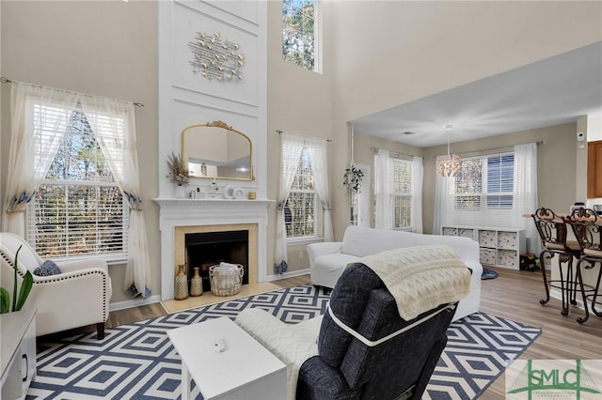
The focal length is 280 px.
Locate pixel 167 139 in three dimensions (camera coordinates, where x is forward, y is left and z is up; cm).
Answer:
(366, 172, 79)

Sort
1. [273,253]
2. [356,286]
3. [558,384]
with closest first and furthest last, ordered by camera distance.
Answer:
1. [356,286]
2. [558,384]
3. [273,253]

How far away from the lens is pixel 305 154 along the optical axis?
510 cm

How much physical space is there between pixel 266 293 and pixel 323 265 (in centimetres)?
87

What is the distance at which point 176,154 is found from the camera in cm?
372

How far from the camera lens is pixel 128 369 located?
6.91 feet

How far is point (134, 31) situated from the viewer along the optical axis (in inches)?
136

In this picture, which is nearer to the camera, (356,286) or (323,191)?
(356,286)

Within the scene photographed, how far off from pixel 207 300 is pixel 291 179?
7.51 ft

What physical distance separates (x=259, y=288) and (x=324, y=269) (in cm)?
104

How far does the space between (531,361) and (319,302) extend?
204 centimetres

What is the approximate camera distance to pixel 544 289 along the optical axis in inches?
161

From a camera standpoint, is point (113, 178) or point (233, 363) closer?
point (233, 363)

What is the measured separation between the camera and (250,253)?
438 cm

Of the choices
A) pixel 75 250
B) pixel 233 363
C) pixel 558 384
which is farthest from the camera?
pixel 75 250

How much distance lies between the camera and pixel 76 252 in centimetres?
314

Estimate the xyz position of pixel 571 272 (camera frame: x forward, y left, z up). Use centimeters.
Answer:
(317, -303, -82)

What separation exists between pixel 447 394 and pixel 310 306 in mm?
1750

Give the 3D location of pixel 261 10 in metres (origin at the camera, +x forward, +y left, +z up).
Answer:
(4.52, 0.64, 3.03)

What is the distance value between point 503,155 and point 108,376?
7238 mm

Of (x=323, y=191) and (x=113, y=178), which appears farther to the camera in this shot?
(x=323, y=191)

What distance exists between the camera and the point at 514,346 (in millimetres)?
2480

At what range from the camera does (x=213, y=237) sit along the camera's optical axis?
13.3 feet
